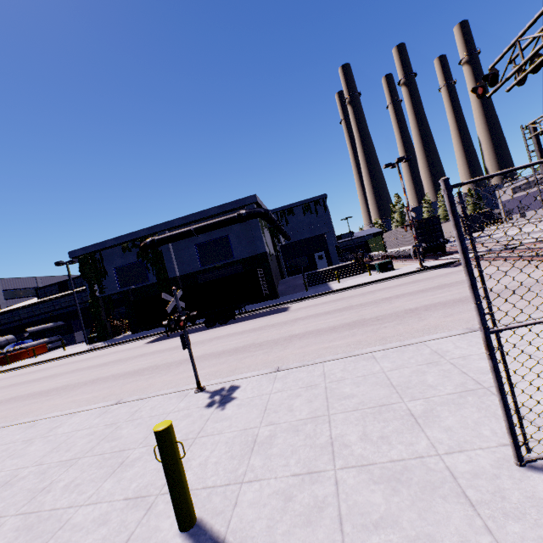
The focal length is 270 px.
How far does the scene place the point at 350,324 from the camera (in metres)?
11.3

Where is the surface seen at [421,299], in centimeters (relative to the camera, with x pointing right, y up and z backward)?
(691, -127, -1252)

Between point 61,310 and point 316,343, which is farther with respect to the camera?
point 61,310

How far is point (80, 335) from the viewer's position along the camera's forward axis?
42.8m

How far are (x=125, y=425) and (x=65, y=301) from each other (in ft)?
150

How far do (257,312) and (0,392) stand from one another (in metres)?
17.2

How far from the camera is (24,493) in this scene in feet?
15.4

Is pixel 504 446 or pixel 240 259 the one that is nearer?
pixel 504 446

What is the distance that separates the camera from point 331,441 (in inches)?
156

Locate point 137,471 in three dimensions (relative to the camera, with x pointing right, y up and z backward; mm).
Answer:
(-2203, -3294, -4477)

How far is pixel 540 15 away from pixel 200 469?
16011 millimetres

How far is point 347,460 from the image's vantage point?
3.53 m

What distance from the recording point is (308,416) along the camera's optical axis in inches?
189

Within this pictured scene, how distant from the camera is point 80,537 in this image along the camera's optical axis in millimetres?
3406

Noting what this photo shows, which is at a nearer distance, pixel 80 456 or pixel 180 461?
pixel 180 461

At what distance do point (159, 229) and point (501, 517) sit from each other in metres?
30.2

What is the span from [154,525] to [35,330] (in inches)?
1852

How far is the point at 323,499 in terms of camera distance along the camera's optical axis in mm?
3047

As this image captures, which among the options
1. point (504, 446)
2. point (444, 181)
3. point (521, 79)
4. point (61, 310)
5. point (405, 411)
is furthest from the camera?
point (61, 310)

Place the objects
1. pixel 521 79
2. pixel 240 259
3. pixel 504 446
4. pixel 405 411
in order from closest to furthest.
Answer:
1. pixel 504 446
2. pixel 405 411
3. pixel 521 79
4. pixel 240 259

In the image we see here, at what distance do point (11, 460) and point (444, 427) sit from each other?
8.84 metres

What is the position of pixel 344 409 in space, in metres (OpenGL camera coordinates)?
(1.26, -2.40, -4.72)

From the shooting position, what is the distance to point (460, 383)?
15.0 ft
